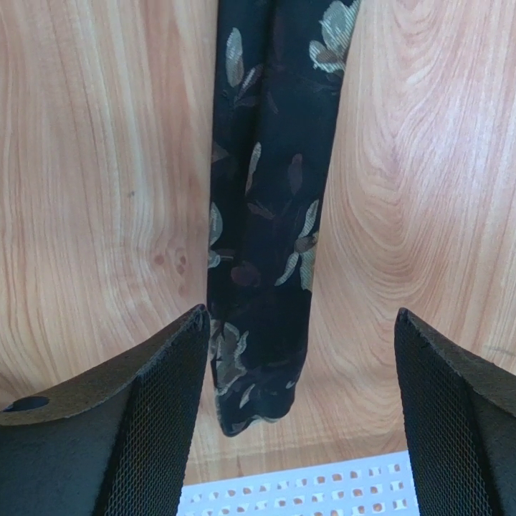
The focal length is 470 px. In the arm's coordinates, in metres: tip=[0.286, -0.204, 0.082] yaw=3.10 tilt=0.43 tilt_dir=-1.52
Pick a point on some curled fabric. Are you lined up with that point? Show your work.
Curled fabric: at (283, 36)
Going straight down, the gripper lands at: (309, 243)
Offset right in the image ~ -0.011 m
Offset up in the image ~ 0.083 m
Image right, in the arm's axes = (cos(yaw), sin(yaw)) = (cos(3.10), sin(3.10)) = (-0.999, 0.042)
Image up, in the arm's axes = (-sin(yaw), cos(yaw)) = (-0.042, -0.999)
Move = offset right * image right + offset up * image up = -0.011 * (-0.999, 0.042) + 0.083 * (-0.042, -0.999) = (0.008, -0.083) m
Target = tip + move = (0.286, -0.204) + (0.008, -0.083) = (0.294, -0.287) m
Distance to move = sqrt(0.008**2 + (-0.083)**2) = 0.083 m
Lined up (within 0.02 m)? 0.083 >= 0.02, so no
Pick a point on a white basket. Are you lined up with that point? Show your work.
White basket: at (352, 488)
Going straight down, the gripper lands at: (309, 243)
Offset right in the image ~ 0.030 m
Offset up in the image ~ -0.167 m
Image right, in the arm's axes = (cos(yaw), sin(yaw)) = (cos(3.10), sin(3.10)) = (-0.999, 0.042)
Image up, in the arm's axes = (-sin(yaw), cos(yaw)) = (-0.042, -0.999)
Move = offset right * image right + offset up * image up = 0.030 * (-0.999, 0.042) + (-0.167) * (-0.042, -0.999) = (-0.023, 0.168) m
Target = tip + move = (0.286, -0.204) + (-0.023, 0.168) = (0.263, -0.036) m
Distance to move = sqrt((-0.023)**2 + 0.168**2) = 0.170 m
Lined up (within 0.02 m)? 0.170 >= 0.02, so no
